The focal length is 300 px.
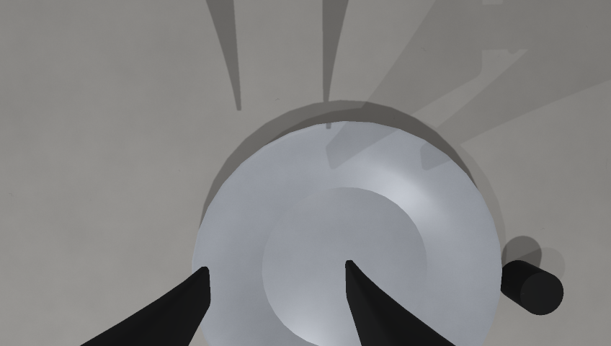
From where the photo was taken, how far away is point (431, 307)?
8.90 inches

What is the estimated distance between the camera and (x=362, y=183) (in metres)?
0.220

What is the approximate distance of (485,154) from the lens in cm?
22.7

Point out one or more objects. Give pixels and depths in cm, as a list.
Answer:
- cap (531,287): 20.9 cm
- plate (336,217): 22.3 cm

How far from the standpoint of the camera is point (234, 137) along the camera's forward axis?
8.69 inches

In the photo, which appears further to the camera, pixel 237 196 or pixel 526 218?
pixel 526 218

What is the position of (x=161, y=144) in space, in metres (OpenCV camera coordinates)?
(-0.106, -0.021, 0.220)

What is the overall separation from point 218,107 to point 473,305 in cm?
23.7

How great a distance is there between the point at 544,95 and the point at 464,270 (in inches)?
5.73

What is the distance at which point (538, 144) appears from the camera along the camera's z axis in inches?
8.95

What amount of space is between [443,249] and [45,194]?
0.978ft

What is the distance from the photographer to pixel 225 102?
8.61 inches

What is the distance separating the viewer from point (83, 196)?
8.68 inches

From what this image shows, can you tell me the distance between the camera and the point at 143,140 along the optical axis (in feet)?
0.718

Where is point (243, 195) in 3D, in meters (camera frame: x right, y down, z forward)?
(-0.043, 0.016, 0.208)

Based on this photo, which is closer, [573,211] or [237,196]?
[237,196]
